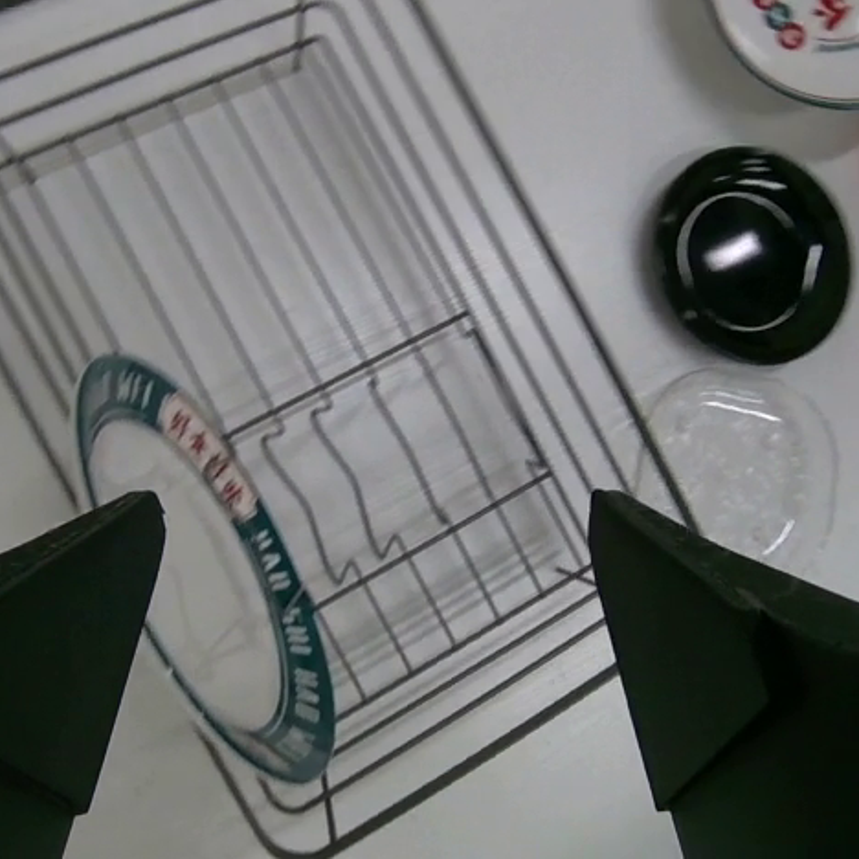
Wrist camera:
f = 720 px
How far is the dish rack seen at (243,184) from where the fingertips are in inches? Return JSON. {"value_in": 13.4}
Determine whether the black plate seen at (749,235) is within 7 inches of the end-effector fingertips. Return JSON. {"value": false}
